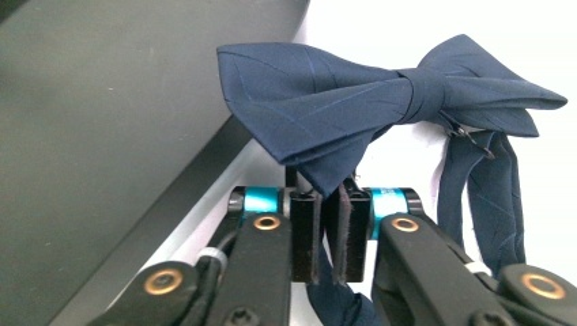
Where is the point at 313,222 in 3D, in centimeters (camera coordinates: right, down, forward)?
(0.7, 1.6, 7.9)

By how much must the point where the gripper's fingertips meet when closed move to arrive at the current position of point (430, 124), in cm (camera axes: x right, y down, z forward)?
(5.0, -2.4, 1.0)

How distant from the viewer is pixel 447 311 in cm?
4.6

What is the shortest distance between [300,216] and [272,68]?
0.129ft

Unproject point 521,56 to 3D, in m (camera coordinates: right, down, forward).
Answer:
(0.104, -0.048, 0.131)

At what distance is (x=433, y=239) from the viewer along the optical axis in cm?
6.5

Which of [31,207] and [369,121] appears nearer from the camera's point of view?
[369,121]

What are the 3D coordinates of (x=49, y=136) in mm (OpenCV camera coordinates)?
(-103, -11, 126)

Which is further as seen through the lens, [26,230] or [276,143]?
[26,230]

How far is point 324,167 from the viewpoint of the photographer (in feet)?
0.24

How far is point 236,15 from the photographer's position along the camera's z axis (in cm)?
13.9

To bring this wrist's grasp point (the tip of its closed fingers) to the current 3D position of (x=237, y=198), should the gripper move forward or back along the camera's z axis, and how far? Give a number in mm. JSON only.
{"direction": "back", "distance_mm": 30}

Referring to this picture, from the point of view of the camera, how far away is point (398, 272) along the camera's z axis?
61 millimetres

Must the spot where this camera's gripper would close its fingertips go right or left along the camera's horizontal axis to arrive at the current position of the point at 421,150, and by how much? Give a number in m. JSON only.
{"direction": "right", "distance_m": 0.045}

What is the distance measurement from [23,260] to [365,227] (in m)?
0.13

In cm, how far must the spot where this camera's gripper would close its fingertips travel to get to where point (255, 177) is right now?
2.4

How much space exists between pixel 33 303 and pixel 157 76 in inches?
3.94

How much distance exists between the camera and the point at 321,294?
90 millimetres

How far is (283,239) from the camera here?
0.06 meters

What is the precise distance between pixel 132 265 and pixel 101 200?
0.099 ft

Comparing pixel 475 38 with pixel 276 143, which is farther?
pixel 475 38

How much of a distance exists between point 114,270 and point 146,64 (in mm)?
89

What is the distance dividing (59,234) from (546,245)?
0.19 m

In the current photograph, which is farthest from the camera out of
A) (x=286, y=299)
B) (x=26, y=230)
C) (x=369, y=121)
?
(x=26, y=230)

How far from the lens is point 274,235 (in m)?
0.07

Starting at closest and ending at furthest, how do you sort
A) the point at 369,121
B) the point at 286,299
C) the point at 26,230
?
the point at 286,299
the point at 369,121
the point at 26,230

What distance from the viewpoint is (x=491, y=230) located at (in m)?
0.09
